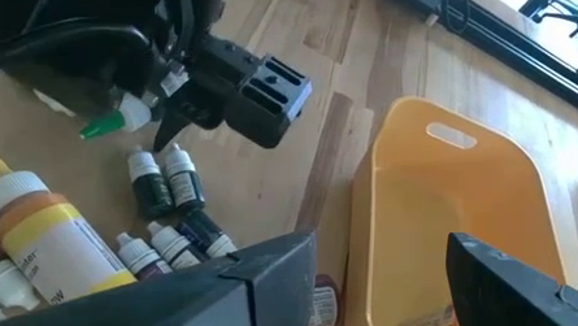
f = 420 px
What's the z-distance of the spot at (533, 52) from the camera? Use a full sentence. Relative to the camera, the spot at (533, 52) sits at a depth of 58.2 cm.
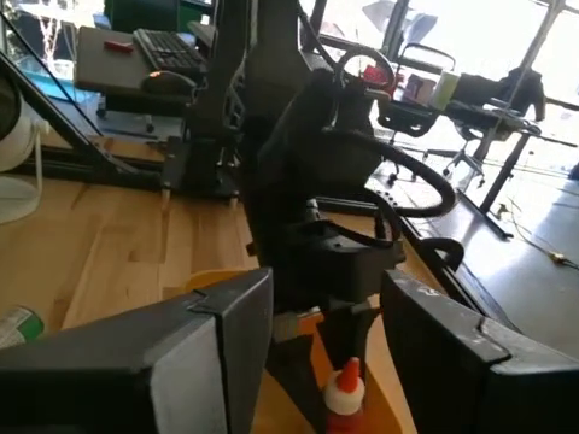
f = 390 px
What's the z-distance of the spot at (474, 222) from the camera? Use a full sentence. Relative to the camera, the spot at (474, 222) sits at a depth of 298.4 cm.
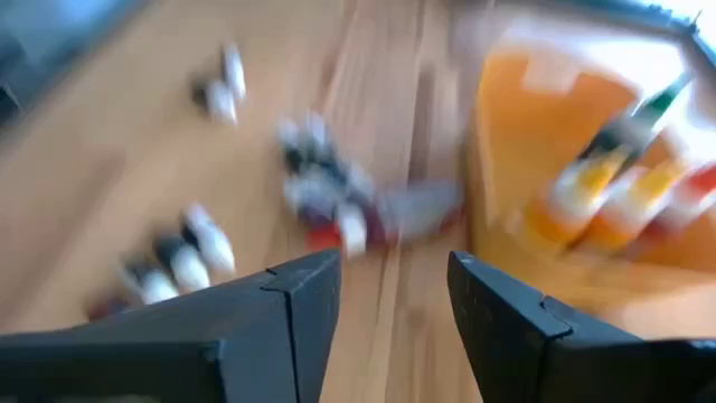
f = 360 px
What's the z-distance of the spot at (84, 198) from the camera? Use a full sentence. Relative to the camera, the spot at (84, 198) sits at a depth of 26.2 cm.
